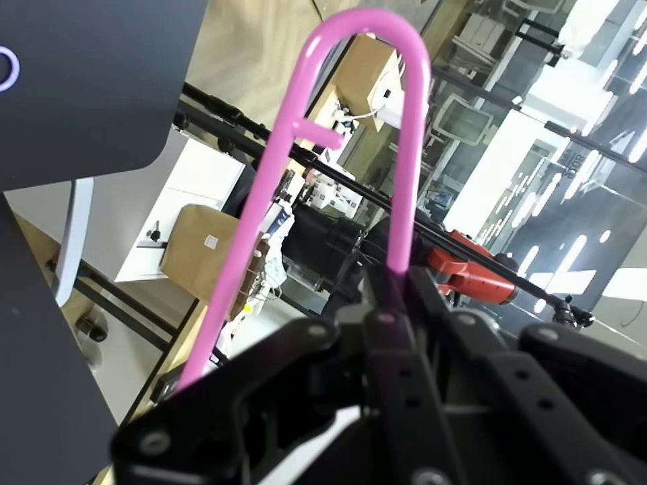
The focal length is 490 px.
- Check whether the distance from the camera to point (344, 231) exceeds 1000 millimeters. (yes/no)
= Yes
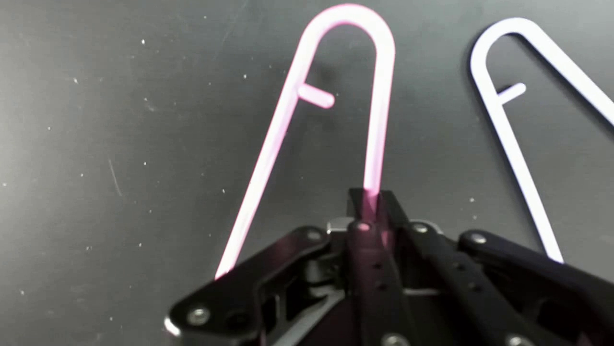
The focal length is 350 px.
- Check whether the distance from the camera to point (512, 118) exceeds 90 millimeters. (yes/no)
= Yes
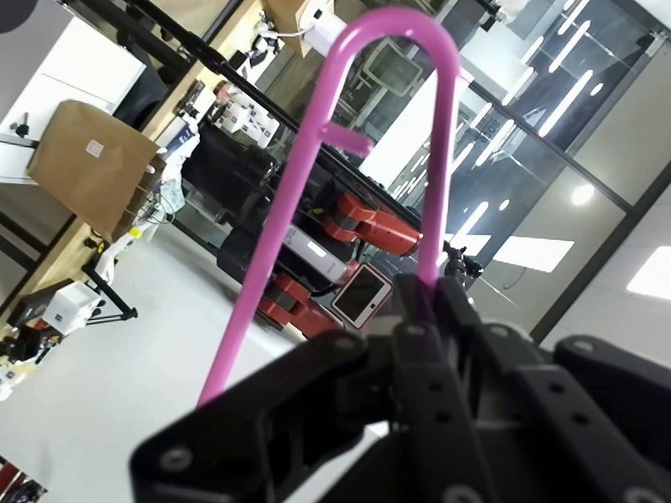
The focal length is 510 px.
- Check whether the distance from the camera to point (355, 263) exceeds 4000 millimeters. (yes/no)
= No
